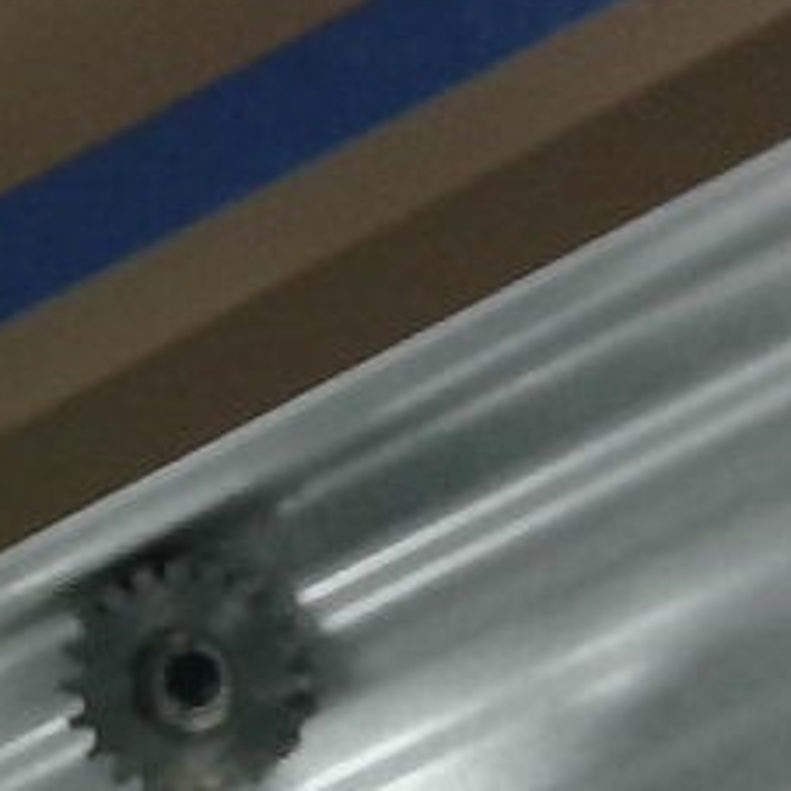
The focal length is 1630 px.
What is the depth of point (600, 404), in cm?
14.8
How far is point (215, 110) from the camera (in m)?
0.146
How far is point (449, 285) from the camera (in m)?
0.148
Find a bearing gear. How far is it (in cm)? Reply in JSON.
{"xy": [190, 670], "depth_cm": 14.7}
